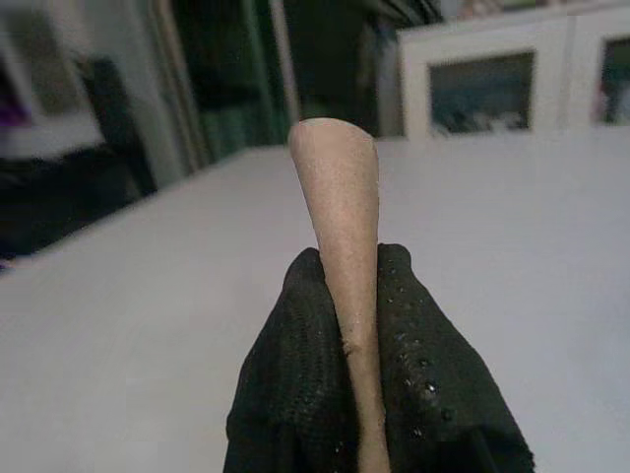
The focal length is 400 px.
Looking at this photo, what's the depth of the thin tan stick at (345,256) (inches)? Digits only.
3.2
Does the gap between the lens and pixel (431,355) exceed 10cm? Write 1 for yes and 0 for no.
0
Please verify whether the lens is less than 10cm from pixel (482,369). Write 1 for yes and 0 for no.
1
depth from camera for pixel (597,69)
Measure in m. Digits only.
0.771
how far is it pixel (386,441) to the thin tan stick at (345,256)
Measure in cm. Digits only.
3.4
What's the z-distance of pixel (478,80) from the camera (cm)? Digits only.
87.1
